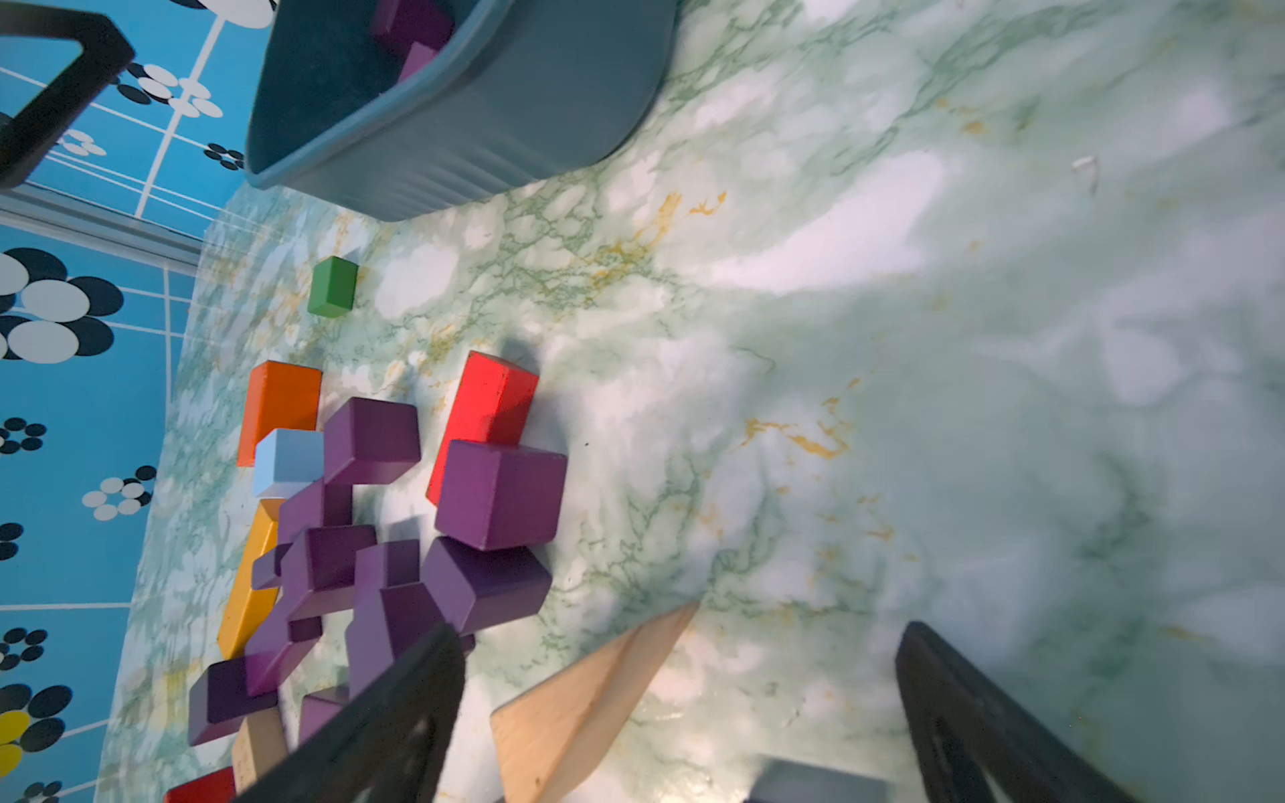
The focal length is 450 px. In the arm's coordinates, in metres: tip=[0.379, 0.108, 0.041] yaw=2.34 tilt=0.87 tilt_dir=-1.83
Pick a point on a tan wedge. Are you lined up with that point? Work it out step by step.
Tan wedge: pixel (592, 694)
Spot straight below the gripper: (731, 620)
Offset right in the picture: about -0.022 m
Offset up in the picture: about -0.013 m
Picture right, in the arm's axes = (cos(yaw), sin(yaw)) = (cos(2.34), sin(2.34)) = (-0.696, 0.718)
Picture up, in the arm's axes = (-sin(yaw), cos(yaw)) = (-0.718, -0.696)
Move = offset right * picture right + offset up * picture up = -0.022 * (-0.696, 0.718) + (-0.013) * (-0.718, -0.696) = (0.025, -0.007) m
New position = tip + move = (0.379, 0.108) + (0.025, -0.007) = (0.404, 0.101) m
Length of the move = sqrt(0.025^2 + (-0.007)^2) = 0.026 m
Lined up (within 0.02 m)? 0.026 >= 0.02, so no
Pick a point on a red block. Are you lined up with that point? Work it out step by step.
Red block: pixel (488, 409)
Spot straight below the gripper: (731, 620)
Offset right in the picture: about -0.090 m
Offset up in the picture: about 0.061 m
Picture right, in the arm's axes = (cos(yaw), sin(yaw)) = (cos(2.34), sin(2.34)) = (-0.696, 0.718)
Picture up, in the arm's axes = (-sin(yaw), cos(yaw)) = (-0.718, -0.696)
Move = offset right * picture right + offset up * picture up = -0.090 * (-0.696, 0.718) + 0.061 * (-0.718, -0.696) = (0.019, -0.107) m
New position = tip + move = (0.379, 0.108) + (0.019, -0.107) = (0.398, 0.001) m
Length of the move = sqrt(0.019^2 + (-0.107)^2) = 0.109 m
Lined up (within 0.02 m)? 0.109 >= 0.02, so no
